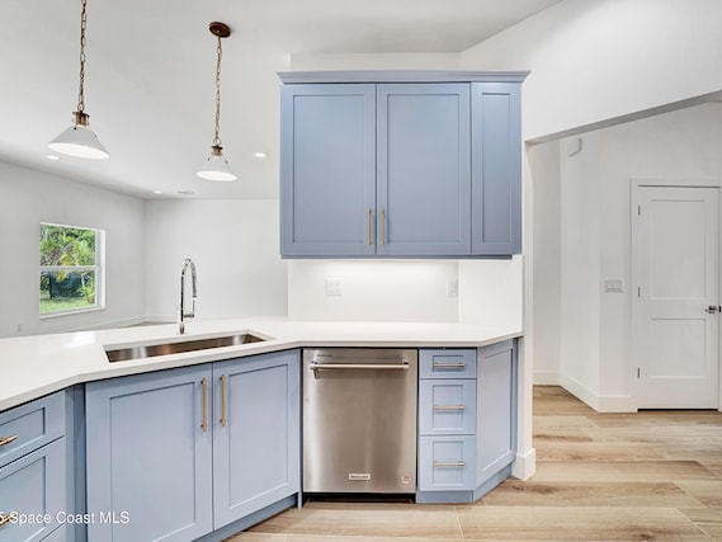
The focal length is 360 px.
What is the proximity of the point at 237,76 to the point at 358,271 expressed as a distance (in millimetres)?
1780

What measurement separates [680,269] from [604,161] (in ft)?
3.84

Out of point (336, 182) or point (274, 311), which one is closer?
point (336, 182)

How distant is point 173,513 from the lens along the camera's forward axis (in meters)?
1.52

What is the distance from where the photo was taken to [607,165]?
10.7 feet

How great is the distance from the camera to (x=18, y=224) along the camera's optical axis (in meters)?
5.46

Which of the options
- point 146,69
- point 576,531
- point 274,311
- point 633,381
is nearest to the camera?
point 576,531

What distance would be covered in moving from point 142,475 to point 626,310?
3.74 metres

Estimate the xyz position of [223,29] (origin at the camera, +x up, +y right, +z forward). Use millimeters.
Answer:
(1482, -841, 2252)

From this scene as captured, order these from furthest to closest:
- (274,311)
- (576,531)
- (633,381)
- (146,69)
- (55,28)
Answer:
(274,311)
(633,381)
(146,69)
(55,28)
(576,531)

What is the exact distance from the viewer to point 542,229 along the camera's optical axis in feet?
13.0

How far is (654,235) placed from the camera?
10.6ft

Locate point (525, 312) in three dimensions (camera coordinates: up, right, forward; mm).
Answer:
(-260, 1027, 2260)

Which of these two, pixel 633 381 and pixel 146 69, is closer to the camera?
pixel 146 69

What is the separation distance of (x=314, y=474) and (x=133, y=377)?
1.05 metres

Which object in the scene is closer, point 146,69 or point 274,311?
point 146,69

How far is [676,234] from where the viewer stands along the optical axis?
3217 mm

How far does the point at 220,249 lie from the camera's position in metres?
8.20

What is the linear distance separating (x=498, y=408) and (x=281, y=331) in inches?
53.0

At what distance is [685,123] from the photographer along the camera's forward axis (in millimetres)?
3226

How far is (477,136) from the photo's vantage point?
2.15 metres

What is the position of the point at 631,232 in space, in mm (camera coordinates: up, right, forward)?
(341, 2425, 3251)

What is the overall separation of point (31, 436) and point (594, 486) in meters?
2.73
